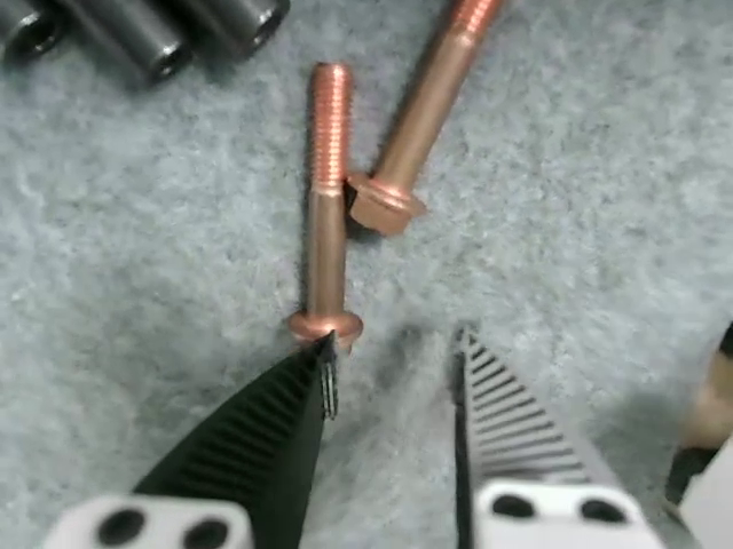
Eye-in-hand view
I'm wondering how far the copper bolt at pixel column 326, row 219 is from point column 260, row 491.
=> ~7 cm
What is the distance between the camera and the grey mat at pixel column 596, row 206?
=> ~13 cm
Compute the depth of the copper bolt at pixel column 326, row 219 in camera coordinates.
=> ~13 cm
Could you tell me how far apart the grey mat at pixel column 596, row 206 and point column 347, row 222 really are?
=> ~6 cm
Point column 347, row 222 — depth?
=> ~14 cm
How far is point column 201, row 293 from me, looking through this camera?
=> ~15 cm
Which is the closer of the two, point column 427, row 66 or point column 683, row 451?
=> Point column 427, row 66
